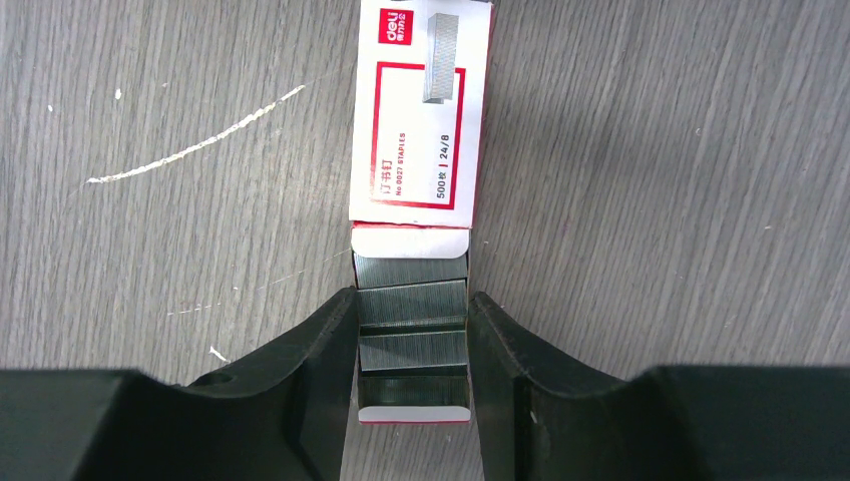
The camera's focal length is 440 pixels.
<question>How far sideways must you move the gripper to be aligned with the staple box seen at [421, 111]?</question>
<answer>0.4 cm right</answer>
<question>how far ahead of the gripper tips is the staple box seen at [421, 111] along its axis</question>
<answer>3.3 cm</answer>
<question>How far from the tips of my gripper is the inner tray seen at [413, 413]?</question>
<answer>3.9 cm</answer>
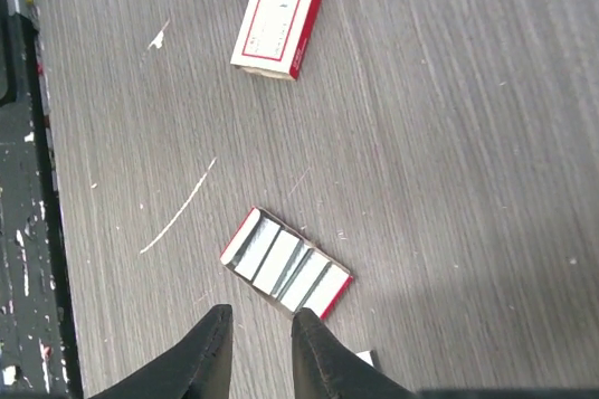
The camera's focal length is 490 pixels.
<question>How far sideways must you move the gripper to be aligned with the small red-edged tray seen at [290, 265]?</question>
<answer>1.5 cm right</answer>
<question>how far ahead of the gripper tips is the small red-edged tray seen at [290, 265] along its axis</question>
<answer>9.1 cm</answer>
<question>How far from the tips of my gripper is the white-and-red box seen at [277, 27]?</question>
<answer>20.1 cm</answer>
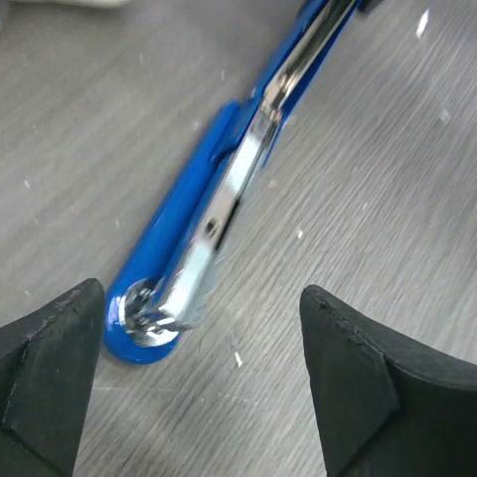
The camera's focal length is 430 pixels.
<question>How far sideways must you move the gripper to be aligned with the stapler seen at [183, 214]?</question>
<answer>0.9 cm left</answer>
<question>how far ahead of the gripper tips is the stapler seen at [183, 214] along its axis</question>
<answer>6.8 cm</answer>
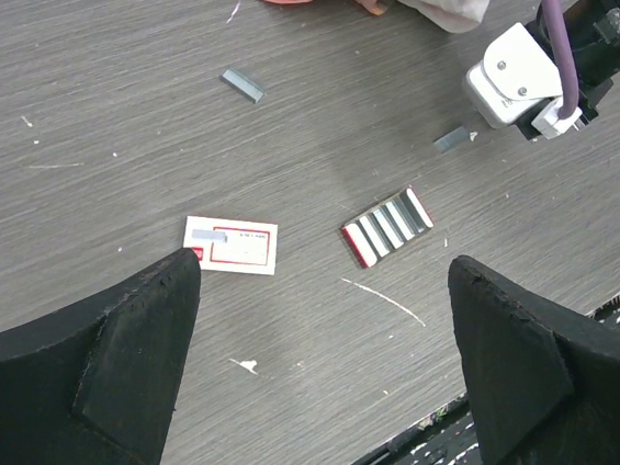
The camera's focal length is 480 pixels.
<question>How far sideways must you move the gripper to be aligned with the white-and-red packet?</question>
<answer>7.0 cm left</answer>
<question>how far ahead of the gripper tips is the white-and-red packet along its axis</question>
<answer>12.3 cm</answer>
